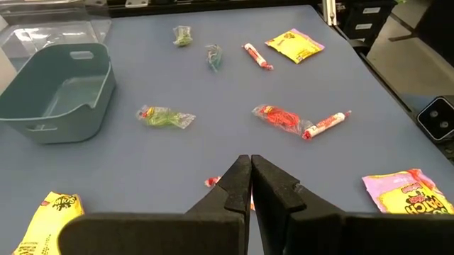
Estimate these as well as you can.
fingertip distance (the teal bin at pixel (52, 92)) (millimeters) = 371
